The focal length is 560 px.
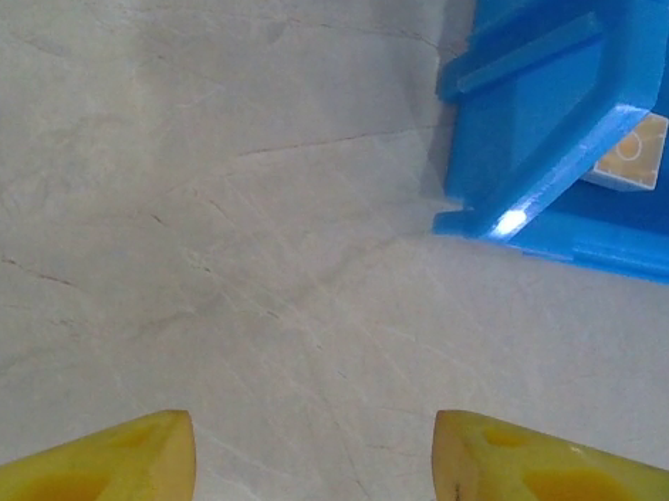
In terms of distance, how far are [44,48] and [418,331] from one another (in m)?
0.186

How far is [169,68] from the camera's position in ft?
0.689

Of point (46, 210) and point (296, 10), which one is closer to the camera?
point (46, 210)

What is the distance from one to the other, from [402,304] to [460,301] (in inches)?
1.08

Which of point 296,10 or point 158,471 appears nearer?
point 158,471

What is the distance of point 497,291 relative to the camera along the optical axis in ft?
0.831

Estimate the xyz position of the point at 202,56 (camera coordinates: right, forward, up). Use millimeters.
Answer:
(-52, 213, 76)

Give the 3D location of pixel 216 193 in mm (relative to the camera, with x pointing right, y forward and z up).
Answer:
(-46, 217, 22)

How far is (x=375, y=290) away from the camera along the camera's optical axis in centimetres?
23.7

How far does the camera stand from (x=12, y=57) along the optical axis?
0.637 feet

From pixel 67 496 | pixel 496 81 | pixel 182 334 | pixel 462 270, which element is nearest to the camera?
pixel 67 496

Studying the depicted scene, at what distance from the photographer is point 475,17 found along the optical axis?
0.243m

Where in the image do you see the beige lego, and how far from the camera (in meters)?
(629, 155), 0.239 meters

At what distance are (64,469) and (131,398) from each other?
0.152 metres

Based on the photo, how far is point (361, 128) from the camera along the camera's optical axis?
232mm

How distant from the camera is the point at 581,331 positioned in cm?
26.6

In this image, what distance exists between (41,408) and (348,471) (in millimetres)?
125

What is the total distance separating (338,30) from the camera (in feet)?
0.747
